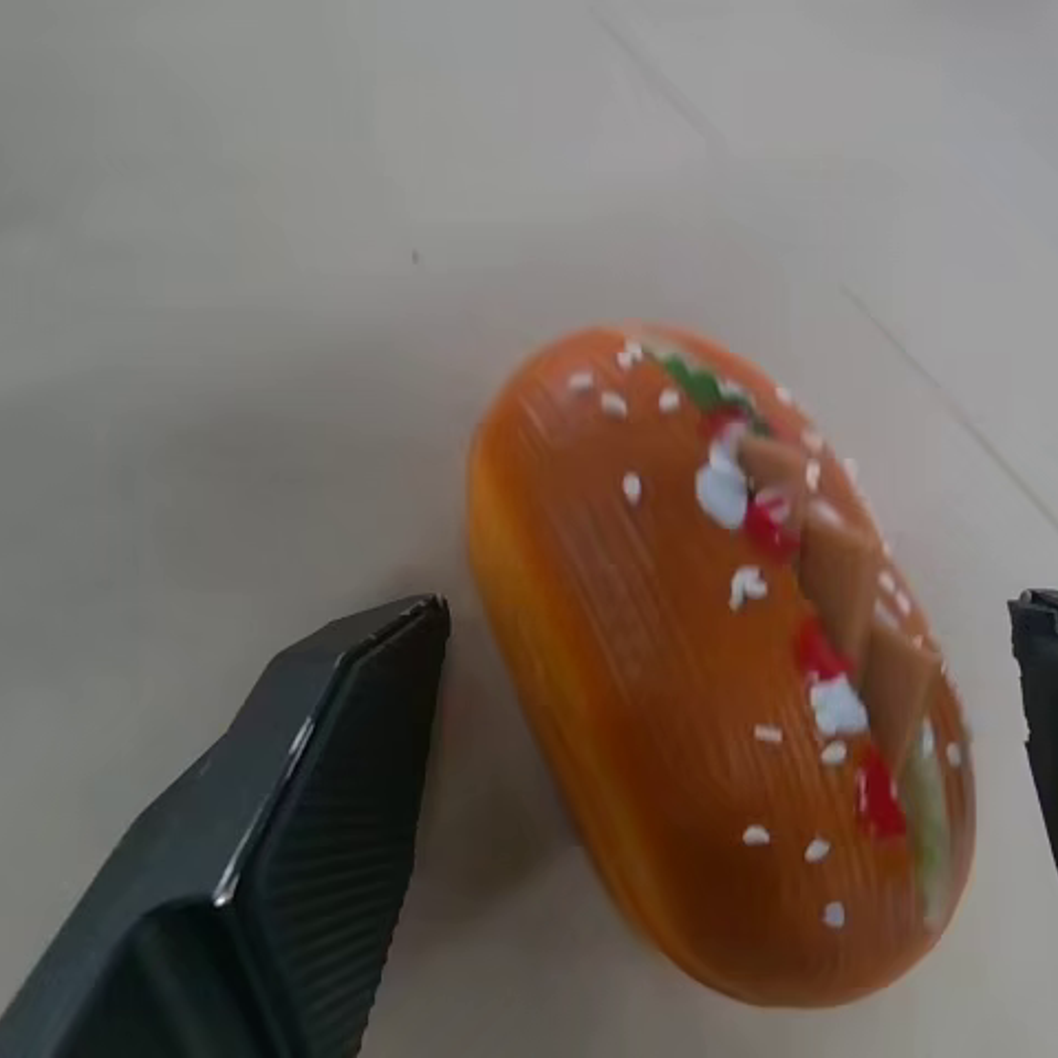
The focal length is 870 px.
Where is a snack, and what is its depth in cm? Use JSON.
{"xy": [717, 675], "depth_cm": 8.2}
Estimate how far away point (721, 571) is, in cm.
8.5
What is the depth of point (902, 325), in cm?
17.5
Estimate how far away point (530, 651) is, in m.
0.089
